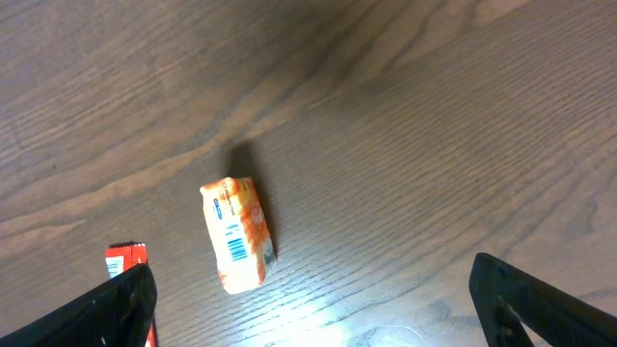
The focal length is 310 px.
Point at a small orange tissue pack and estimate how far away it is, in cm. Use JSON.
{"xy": [238, 231], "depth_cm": 20.5}
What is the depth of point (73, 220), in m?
0.271
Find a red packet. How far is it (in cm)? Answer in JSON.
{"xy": [125, 255], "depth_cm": 26.6}
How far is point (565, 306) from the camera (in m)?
0.063
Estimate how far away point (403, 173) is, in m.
0.249
